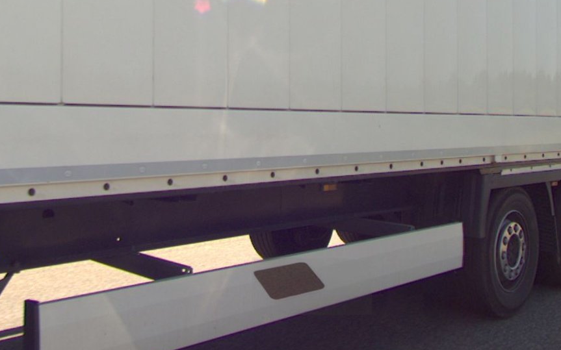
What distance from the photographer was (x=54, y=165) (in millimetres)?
2092

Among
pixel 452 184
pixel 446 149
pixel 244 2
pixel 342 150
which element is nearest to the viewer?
pixel 244 2

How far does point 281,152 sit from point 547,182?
3.55m

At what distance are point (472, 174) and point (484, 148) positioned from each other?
1.15 ft

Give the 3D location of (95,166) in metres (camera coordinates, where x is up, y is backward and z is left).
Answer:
(0.03, -2.19, 0.64)

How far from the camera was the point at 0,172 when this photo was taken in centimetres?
195

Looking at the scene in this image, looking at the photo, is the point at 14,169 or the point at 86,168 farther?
the point at 86,168

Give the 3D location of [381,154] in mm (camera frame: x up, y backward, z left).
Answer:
(107, -3532, -530)

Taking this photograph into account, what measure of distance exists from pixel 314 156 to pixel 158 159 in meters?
0.82

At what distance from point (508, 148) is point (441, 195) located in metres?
0.63

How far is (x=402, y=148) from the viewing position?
11.9 feet

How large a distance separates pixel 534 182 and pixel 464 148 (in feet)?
5.80

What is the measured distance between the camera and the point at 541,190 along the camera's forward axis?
5.82 metres

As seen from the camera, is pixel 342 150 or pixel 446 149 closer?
pixel 342 150

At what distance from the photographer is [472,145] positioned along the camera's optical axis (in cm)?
435

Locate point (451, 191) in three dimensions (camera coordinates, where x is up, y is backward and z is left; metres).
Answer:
(-0.10, -4.93, -1.23)

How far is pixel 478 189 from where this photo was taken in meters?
4.80

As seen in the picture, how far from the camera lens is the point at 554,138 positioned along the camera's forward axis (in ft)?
17.5

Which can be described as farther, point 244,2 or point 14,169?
point 244,2

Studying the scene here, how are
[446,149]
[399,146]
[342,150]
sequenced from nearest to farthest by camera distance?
1. [342,150]
2. [399,146]
3. [446,149]

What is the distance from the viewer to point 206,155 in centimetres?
260

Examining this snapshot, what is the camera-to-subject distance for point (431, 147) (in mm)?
3964

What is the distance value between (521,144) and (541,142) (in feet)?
1.20
